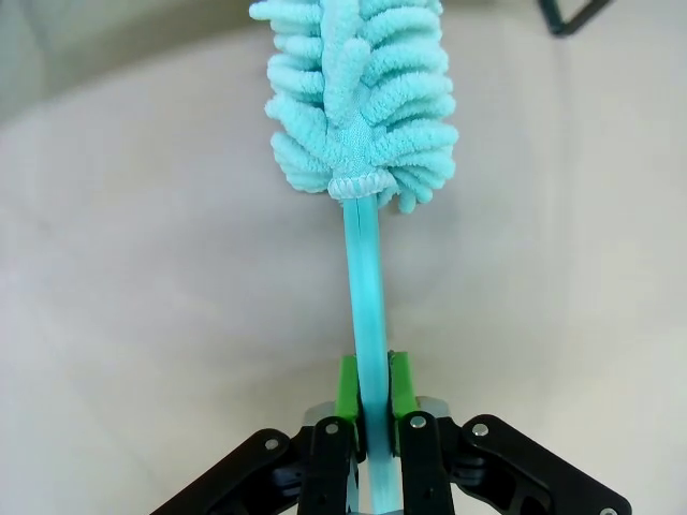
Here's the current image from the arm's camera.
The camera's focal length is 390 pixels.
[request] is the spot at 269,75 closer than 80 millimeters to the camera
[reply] no
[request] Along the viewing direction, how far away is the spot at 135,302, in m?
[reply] Its depth is about 0.180 meters.
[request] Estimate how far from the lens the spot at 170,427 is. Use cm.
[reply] Roughly 18.6 centimeters.
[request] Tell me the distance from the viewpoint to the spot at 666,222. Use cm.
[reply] Roughly 17.2 centimeters from the viewpoint.
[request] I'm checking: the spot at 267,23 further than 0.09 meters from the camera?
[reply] yes
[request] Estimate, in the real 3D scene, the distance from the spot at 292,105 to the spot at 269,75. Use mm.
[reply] About 15 millimeters.
